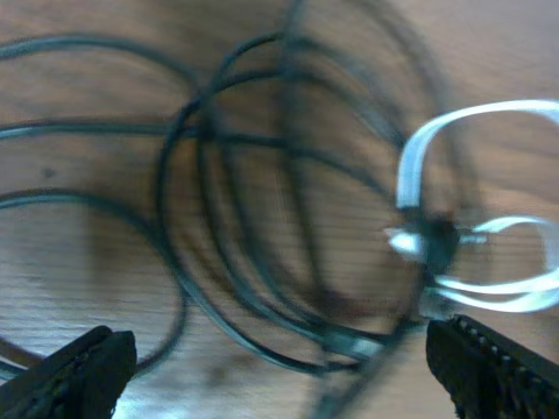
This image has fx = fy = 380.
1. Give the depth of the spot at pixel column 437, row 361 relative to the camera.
approx. 95 mm
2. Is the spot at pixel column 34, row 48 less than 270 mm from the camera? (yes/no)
yes
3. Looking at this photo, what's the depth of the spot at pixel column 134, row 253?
approx. 153 mm
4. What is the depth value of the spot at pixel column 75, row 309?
approx. 143 mm
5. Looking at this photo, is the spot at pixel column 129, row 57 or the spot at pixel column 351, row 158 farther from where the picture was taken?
the spot at pixel column 351, row 158
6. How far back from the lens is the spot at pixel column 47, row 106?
approx. 144 mm
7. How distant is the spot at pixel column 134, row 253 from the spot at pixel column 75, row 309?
approx. 30 mm
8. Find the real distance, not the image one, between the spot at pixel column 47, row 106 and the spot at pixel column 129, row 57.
approx. 38 mm
